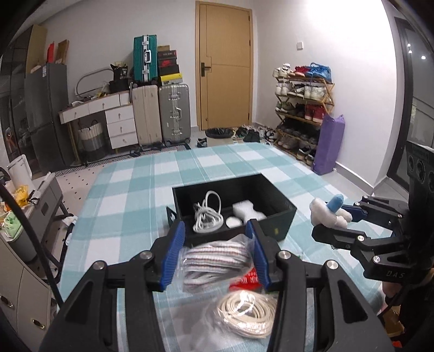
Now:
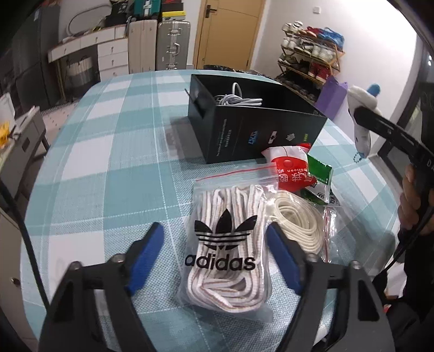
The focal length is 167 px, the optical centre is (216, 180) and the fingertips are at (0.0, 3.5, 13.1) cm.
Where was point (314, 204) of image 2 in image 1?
[273, 295]
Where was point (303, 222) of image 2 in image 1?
[257, 312]
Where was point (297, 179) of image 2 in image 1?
[254, 280]
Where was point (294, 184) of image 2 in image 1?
[253, 285]
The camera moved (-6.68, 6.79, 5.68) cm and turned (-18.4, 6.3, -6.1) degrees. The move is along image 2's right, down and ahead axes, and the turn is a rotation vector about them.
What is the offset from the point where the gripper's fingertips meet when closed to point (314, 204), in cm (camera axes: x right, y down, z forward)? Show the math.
In image 1: (273, 295)
Lens distortion: significant, but it mostly cancels in the depth
With the camera's turn undone = (273, 295) rotated by (18.4, -6.3, 6.1) degrees = (239, 230)
Shift in x = 239 - 314 = -75 px
Pixels from centre = 239 - 216 = 23 px
Depth = (focal length * move right - pixels from centre * move ahead) / shift = (167 * (-6.68) - 23 * 5.68) / (-75) = (-1115.56 - 130.64) / (-75) = -1246.2 / (-75) = 16.6 cm
Right of the camera ≈ 11.2 cm
Down from the camera ≈ 2.9 cm
From the fingertips = (right, down, depth) - fingertips = (11.2, 2.9, 16.6) - (0.0, 3.5, 13.1) = (11.2, -0.6, 3.5) cm
Between the fingers? no
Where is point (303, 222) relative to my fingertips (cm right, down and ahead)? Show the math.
In image 1: (257, 312)
Lens distortion: significant, but it mostly cancels in the depth
With the camera's turn undone = (257, 312) rotated by (18.4, -6.3, 6.1) degrees = (224, 241)
Shift in x = 224 - 303 = -79 px
Pixels from centre = 224 - 216 = 8 px
Depth = (focal length * move right - pixels from centre * move ahead) / shift = (167 * (-6.68) - 8 * 5.68) / (-79) = (-1115.56 - 45.44) / (-79) = -1161 / (-79) = 14.7 cm
Right of the camera ≈ 8.7 cm
Down from the camera ≈ 4.3 cm
From the fingertips = (right, down, depth) - fingertips = (8.7, 4.3, 14.7) - (0.0, 3.5, 13.1) = (8.7, 0.8, 1.6) cm
Between the fingers? no
